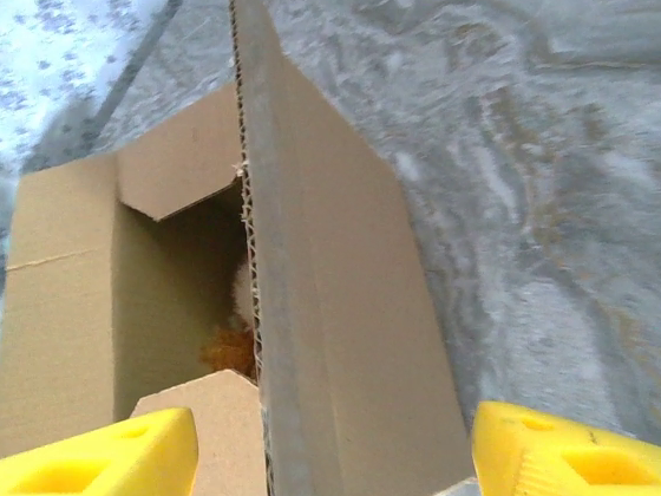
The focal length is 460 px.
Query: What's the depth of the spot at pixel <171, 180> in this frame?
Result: 26.3 centimetres from the camera.
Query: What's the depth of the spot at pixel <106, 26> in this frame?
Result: 62.6 centimetres from the camera.
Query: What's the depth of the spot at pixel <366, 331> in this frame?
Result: 21.4 centimetres from the camera.
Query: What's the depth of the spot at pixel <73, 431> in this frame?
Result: 23.0 centimetres from the camera.
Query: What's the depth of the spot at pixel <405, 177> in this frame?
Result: 38.1 centimetres from the camera.
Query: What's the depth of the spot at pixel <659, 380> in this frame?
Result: 26.3 centimetres from the camera.
